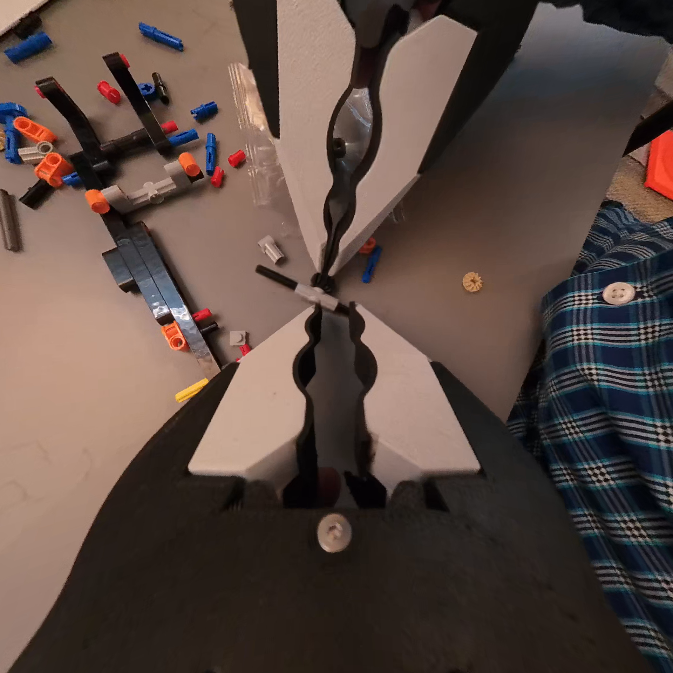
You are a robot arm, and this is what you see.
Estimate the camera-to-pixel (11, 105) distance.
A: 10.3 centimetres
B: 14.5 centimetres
B
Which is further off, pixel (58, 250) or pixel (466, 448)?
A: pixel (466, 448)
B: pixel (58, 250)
B
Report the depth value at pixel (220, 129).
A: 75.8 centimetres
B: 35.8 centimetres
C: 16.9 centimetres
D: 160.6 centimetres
C
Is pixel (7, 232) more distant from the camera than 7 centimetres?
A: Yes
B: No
A
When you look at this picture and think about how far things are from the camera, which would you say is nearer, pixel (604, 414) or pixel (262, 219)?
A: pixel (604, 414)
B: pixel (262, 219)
A
